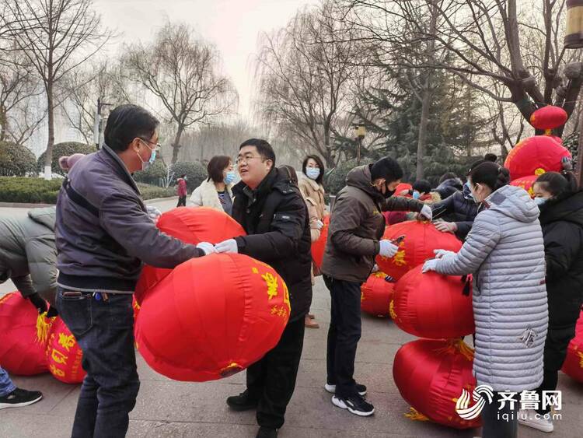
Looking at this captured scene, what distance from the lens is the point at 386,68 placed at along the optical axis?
9.30 m

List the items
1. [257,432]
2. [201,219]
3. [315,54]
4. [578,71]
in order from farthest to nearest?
1. [315,54]
2. [578,71]
3. [257,432]
4. [201,219]

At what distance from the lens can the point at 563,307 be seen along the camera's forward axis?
285 cm

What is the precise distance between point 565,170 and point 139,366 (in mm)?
4152

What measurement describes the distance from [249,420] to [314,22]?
63.5ft

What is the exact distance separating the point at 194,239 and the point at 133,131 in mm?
607

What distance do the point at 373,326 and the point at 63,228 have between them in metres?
3.85

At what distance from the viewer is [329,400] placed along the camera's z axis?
3254 mm

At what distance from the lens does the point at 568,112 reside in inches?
299

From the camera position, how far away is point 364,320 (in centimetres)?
519

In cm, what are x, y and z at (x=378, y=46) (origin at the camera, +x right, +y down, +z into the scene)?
(185, -365, 876)

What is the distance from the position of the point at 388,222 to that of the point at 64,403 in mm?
4226

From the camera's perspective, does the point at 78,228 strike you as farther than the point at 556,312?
No

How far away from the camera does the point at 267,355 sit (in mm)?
2729

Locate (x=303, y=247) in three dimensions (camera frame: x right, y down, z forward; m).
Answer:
(0.08, 0.18, 2.64)

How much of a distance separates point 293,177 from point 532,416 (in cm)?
245

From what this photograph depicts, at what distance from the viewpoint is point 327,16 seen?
48.8 feet

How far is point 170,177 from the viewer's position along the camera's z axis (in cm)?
2972

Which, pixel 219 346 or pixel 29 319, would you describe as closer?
pixel 219 346

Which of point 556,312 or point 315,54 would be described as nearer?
point 556,312

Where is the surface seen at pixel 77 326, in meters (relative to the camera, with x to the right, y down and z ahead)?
(-1.02, 0.51, 1.97)

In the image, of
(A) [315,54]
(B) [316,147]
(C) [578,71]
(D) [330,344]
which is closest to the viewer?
(D) [330,344]

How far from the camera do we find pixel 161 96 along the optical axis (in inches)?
1217
